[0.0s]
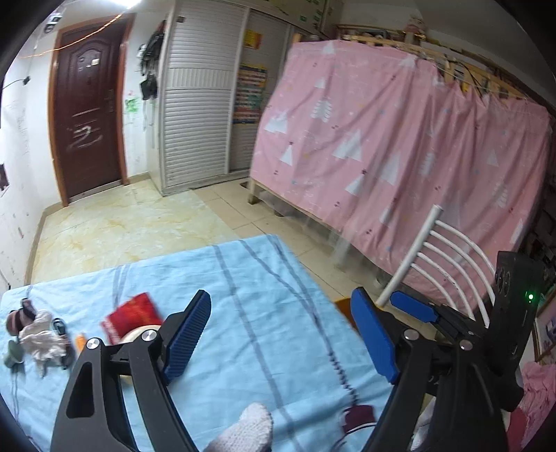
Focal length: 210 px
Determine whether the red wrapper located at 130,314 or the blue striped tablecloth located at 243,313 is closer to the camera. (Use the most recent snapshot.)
red wrapper
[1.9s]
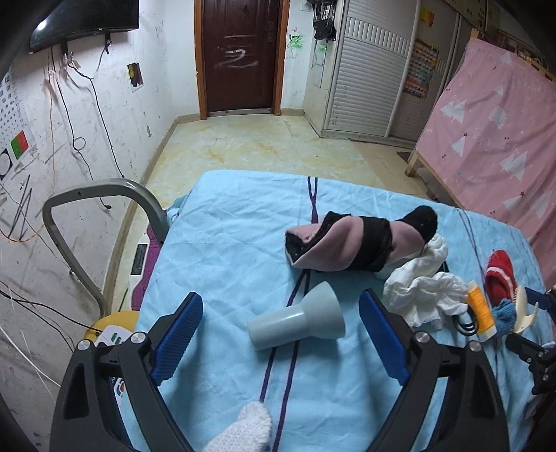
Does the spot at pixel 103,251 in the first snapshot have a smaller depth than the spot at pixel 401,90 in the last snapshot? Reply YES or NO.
YES
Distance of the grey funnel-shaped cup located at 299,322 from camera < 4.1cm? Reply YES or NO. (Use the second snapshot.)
NO
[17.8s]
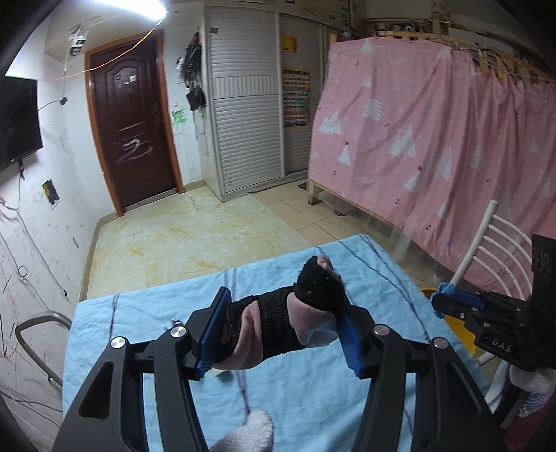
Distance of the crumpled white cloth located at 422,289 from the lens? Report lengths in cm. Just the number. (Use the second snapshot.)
11.1
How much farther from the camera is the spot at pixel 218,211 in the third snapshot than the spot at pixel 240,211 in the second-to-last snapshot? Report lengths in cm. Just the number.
180.4
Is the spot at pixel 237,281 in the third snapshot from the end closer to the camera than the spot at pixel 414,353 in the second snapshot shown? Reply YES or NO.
NO
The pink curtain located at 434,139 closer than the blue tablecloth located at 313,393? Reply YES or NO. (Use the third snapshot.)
NO
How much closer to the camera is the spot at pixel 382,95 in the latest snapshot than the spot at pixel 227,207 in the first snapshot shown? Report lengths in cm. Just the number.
79.2
